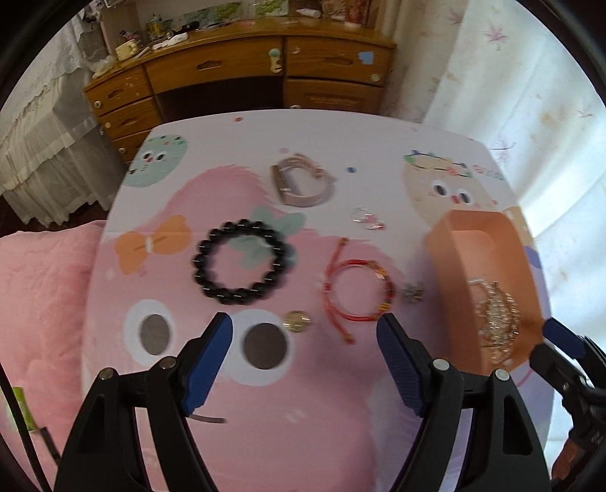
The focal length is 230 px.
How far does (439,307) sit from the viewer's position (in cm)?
20.7

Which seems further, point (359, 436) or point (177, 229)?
point (177, 229)

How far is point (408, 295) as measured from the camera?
21.1 cm

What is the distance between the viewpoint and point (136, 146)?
2.584 feet

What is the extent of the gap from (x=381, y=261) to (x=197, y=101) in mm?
855

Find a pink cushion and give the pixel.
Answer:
(42, 303)

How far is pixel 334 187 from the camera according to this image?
0.858 feet

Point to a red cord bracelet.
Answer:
[356, 291]

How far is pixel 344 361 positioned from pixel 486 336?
6.68 inches

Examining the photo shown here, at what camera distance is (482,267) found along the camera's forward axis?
0.224 metres

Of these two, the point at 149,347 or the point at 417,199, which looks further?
the point at 417,199

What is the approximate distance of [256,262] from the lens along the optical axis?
0.727 feet

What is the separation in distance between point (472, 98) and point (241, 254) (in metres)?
0.543

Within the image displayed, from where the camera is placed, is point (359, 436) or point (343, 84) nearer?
point (359, 436)

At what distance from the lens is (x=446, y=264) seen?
0.662 feet

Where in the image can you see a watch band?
[303,182]

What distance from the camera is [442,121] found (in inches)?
15.27

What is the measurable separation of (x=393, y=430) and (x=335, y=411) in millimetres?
62

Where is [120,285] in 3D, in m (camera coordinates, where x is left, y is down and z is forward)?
(0.206, 0.033, 0.205)

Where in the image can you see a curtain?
[511,95]

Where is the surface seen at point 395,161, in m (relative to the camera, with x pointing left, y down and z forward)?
(-0.131, -0.133, 0.287)

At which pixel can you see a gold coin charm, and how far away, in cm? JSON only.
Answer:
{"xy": [297, 321], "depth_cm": 20.0}

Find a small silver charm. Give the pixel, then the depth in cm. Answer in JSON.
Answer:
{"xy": [413, 292], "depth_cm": 21.3}
